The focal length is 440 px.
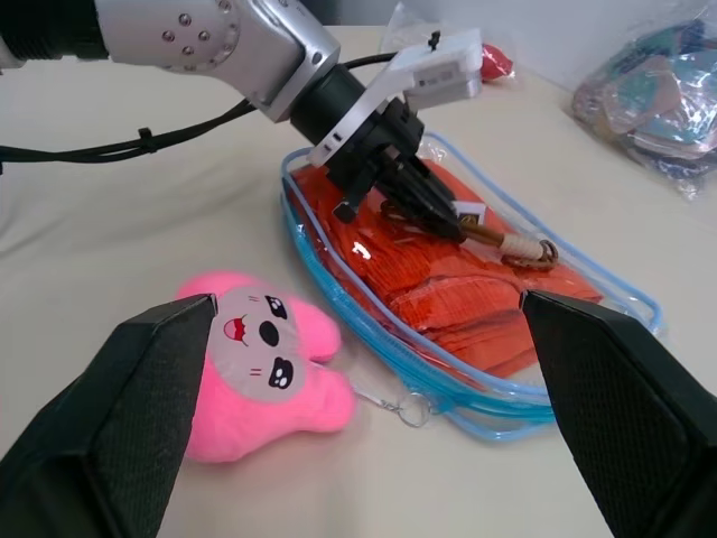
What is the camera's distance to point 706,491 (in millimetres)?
55

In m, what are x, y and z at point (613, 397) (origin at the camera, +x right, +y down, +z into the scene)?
(0.041, 0.020, 0.069)

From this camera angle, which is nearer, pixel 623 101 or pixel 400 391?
pixel 400 391

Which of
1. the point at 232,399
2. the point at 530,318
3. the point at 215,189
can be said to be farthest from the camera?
the point at 215,189

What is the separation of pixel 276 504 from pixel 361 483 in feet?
0.14

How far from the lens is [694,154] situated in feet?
1.63

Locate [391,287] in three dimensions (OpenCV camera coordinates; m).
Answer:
(0.025, 0.011, 0.279)

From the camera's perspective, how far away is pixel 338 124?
9.88 inches

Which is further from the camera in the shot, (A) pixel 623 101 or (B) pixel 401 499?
(A) pixel 623 101

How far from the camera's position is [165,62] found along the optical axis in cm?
23.2

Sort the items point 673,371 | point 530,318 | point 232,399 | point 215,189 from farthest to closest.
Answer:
point 215,189 → point 232,399 → point 530,318 → point 673,371

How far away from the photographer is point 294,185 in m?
0.32

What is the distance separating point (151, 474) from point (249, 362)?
5.05 inches

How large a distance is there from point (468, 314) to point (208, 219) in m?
0.21

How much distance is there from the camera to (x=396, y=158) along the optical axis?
26.9 cm

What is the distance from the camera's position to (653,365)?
65mm

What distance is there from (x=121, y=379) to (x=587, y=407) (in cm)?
7.5

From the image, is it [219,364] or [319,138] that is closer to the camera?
[219,364]

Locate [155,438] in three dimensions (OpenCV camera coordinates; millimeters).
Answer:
(-31, 27, 70)

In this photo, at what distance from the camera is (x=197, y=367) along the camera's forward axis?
9.2 centimetres

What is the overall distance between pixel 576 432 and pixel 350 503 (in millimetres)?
156

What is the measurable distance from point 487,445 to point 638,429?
0.19 meters

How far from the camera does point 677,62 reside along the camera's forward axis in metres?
0.51
